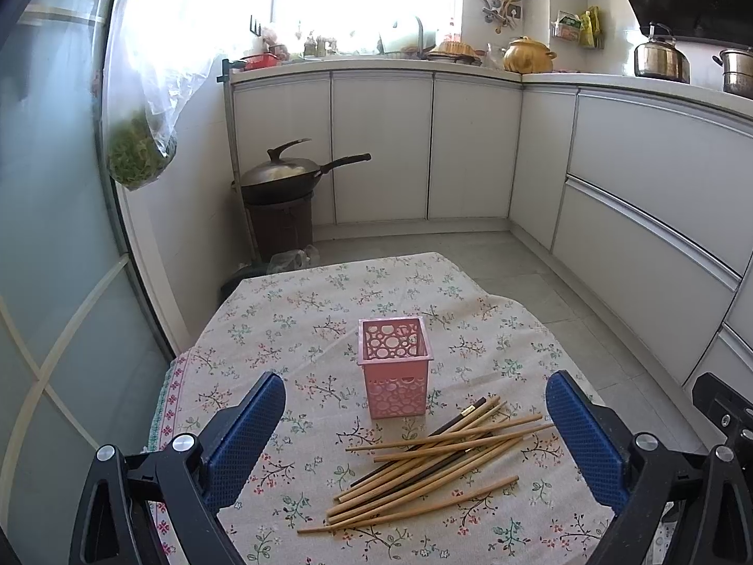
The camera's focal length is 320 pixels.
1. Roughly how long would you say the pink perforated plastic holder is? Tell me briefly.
Roughly 12 cm at its longest.
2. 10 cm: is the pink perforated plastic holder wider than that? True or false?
false
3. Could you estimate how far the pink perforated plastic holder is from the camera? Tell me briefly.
Looks like 34 cm.
